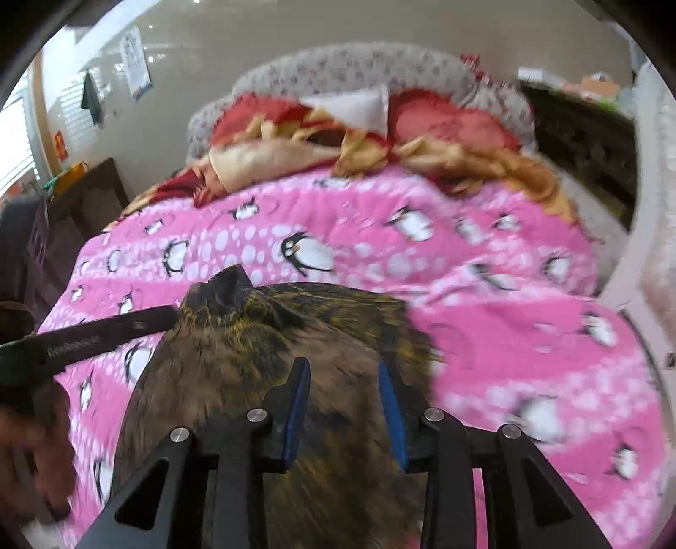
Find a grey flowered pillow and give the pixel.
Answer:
(338, 71)

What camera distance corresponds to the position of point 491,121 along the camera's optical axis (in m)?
0.56

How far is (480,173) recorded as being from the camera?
13.51 inches

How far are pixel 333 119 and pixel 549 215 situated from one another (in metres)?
0.43

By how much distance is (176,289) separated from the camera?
25.7 cm

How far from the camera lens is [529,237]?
11.32 inches

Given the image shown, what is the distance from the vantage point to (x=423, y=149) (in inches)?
14.39

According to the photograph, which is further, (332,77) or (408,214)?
(332,77)

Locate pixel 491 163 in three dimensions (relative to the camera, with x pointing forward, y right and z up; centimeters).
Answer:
(32.3, 24.3, 21.4)

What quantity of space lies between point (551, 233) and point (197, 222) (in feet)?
1.61

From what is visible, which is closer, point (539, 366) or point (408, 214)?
point (539, 366)

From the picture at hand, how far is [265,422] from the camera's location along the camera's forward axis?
0.232ft

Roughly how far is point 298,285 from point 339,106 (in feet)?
2.28

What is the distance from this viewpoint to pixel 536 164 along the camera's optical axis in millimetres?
285

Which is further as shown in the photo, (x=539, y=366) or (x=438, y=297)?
(x=438, y=297)

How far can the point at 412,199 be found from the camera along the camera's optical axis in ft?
0.85

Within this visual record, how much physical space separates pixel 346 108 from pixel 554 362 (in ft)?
2.57

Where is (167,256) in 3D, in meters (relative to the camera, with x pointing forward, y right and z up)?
(0.287, -0.227, 0.055)
